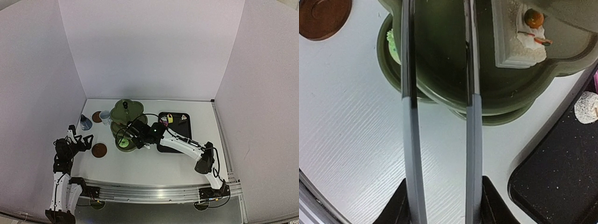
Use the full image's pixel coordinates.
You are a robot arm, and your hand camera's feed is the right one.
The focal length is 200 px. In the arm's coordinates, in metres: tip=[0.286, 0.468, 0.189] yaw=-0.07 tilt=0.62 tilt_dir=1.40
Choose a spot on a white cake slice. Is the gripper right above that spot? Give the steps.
White cake slice: pixel (517, 36)
Where the gripper would land: (436, 141)
Offset right in the image: about 0.049 m
Offset up in the image: about 0.086 m
Image right, in the arm's axes = (cos(yaw), sin(yaw)) = (cos(-0.07), sin(-0.07)) = (0.998, -0.070)
Image up, in the arm's axes = (-sin(yaw), cos(yaw)) = (0.070, 0.998)
Move = offset right * image right + offset up * image up = 0.049 * (0.998, -0.070) + 0.086 * (0.070, 0.998) = (0.055, 0.082) m
New position = tip + move = (0.286, 0.468) + (0.055, 0.082) = (0.341, 0.550) m
Distance to move = sqrt(0.055^2 + 0.082^2) = 0.099 m
Lined up (within 0.02 m)? 0.099 >= 0.02, so no
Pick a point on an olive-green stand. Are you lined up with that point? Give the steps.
Olive-green stand: pixel (440, 29)
Where the gripper would land: (436, 141)
Offset right in the image: about 0.001 m
Offset up in the image: about 0.103 m
Image right, in the arm's axes = (cos(yaw), sin(yaw)) = (cos(-0.07), sin(-0.07)) = (0.998, -0.070)
Image up, in the arm's axes = (-sin(yaw), cos(yaw)) = (0.070, 0.998)
Move = offset right * image right + offset up * image up = 0.001 * (0.998, -0.070) + 0.103 * (0.070, 0.998) = (0.008, 0.103) m
New position = tip + move = (0.286, 0.468) + (0.008, 0.103) = (0.294, 0.571) m
Distance to move = sqrt(0.008^2 + 0.103^2) = 0.103 m
Lined up (within 0.02 m)? 0.103 >= 0.02, so no
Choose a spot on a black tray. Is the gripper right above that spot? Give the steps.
Black tray: pixel (559, 190)
Where the gripper would land: (436, 141)
Offset right in the image: about 0.205 m
Offset up in the image: about -0.104 m
Image right, in the arm's axes = (cos(yaw), sin(yaw)) = (cos(-0.07), sin(-0.07)) = (0.998, -0.070)
Image up, in the arm's axes = (-sin(yaw), cos(yaw)) = (0.070, 0.998)
Move = offset right * image right + offset up * image up = 0.205 * (0.998, -0.070) + (-0.104) * (0.070, 0.998) = (0.197, -0.118) m
New position = tip + move = (0.286, 0.468) + (0.197, -0.118) = (0.483, 0.350) m
Distance to move = sqrt(0.197^2 + (-0.118)^2) = 0.230 m
Lined up (within 0.02 m)? 0.230 >= 0.02, so no
